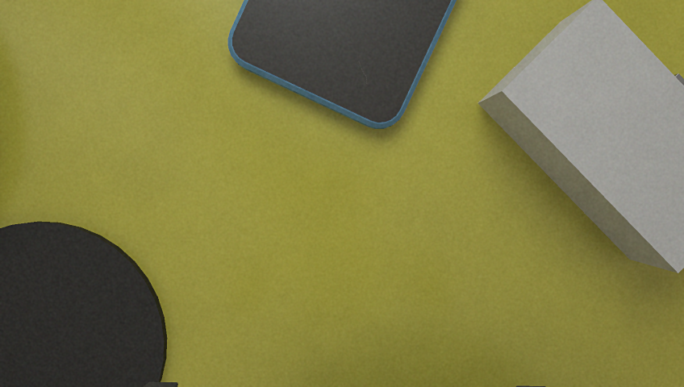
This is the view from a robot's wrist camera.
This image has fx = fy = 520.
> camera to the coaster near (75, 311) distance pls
206 millimetres
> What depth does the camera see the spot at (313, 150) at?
209 millimetres
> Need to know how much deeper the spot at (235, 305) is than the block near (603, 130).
31 millimetres
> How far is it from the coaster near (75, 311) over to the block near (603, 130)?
209 millimetres
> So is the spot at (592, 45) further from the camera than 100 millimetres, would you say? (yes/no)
yes
